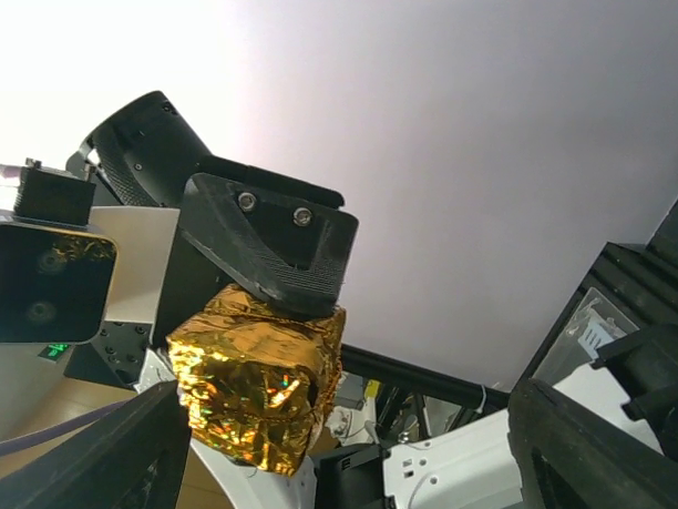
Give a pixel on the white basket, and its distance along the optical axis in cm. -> The camera can't see the white basket from here.
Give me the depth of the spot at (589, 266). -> About 60.0 centimetres from the camera.
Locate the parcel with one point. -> (258, 389)
